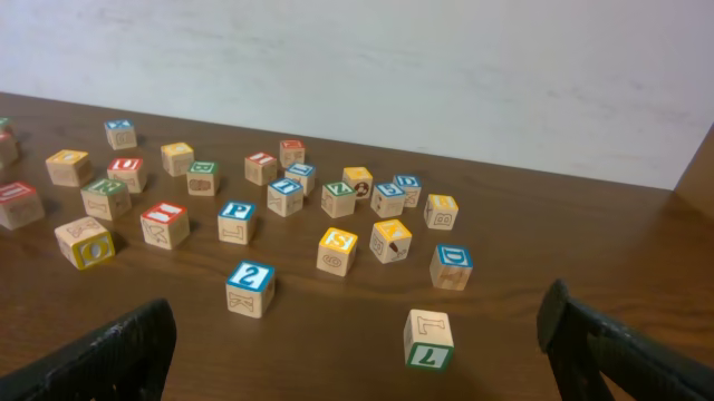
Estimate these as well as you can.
1. The block seen at (251, 280) sideways from the fingers: how far?
(A) 0.081 metres to the left
(B) 0.081 metres to the right
(A) 0.081 metres to the left
2. How far ahead, along the approach direction, is the block seen at (251, 280) from the gripper fingers?
(A) 0.091 metres
(B) 0.277 metres
(C) 0.484 metres
(D) 0.159 metres
(D) 0.159 metres
